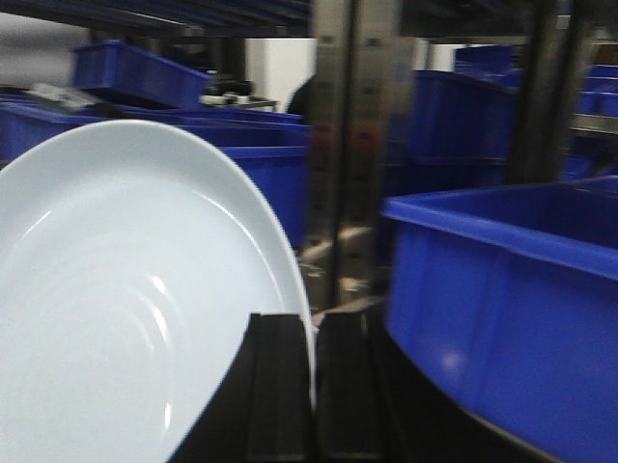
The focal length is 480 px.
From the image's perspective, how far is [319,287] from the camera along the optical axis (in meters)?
0.625

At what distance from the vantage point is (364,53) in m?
0.525

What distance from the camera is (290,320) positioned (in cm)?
10.5

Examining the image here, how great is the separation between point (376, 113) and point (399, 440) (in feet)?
1.610

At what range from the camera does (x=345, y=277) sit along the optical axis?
1.991 feet

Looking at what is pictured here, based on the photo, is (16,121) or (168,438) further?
(16,121)

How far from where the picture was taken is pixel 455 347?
40.0cm

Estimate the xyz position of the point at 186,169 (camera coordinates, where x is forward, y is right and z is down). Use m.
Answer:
(0.201, -0.051, -0.019)

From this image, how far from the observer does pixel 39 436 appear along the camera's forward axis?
7.38 inches

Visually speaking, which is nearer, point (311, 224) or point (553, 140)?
point (311, 224)

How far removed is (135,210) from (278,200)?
0.515 meters

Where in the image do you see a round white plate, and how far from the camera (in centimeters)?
(116,298), 20.1 centimeters

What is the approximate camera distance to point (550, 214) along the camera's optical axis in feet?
2.570

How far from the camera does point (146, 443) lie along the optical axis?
185 millimetres

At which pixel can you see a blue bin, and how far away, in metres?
(513, 298), 0.351 metres

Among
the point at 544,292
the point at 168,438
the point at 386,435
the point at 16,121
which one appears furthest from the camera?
the point at 16,121

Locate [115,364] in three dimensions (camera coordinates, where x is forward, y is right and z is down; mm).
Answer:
(193, -78, 60)

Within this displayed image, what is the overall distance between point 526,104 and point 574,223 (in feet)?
0.806

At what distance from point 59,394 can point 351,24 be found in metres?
0.464
